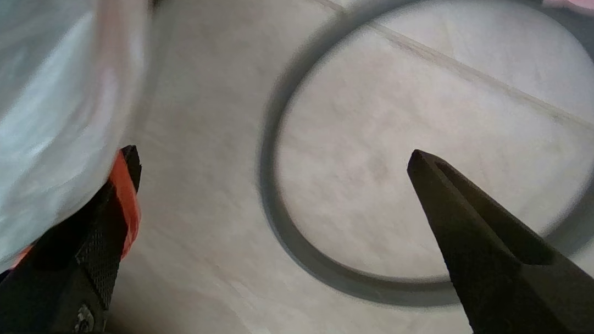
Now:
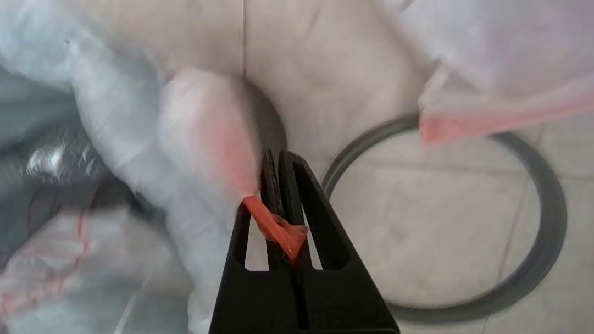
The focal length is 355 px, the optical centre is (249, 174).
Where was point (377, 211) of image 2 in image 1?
[365, 126]
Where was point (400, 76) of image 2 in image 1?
out of view
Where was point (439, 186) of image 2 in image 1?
[473, 113]
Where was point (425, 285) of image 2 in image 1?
[383, 247]
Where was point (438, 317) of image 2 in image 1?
[381, 290]
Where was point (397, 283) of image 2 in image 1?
[346, 234]
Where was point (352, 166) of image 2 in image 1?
[359, 36]
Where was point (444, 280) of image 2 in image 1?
[410, 247]
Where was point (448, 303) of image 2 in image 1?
[402, 276]
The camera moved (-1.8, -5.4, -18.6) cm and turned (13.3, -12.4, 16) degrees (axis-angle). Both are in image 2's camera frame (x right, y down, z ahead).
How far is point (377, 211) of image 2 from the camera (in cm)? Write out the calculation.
Same point in image 1: (365, 126)
Lens distortion: small
Corrected for the turn = (365, 126) rotated by (-13.3, 12.4, -16) degrees = (446, 163)
Parallax in x = 446 - 377 = 69 px
Pixels from centre = 446 - 249 = 197 px
Depth = (focal length · move right - pixels from centre · move ahead) / parallax = (355 · (-1.8) - 197 · (-18.6)) / 69 = (-639 - (-3664.2)) / 69 = 3025.2 / 69 = 43.8 cm
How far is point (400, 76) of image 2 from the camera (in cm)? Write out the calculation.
Same point in image 1: out of view, so can't triangulate
Depth by eye ≈ 37.8 cm
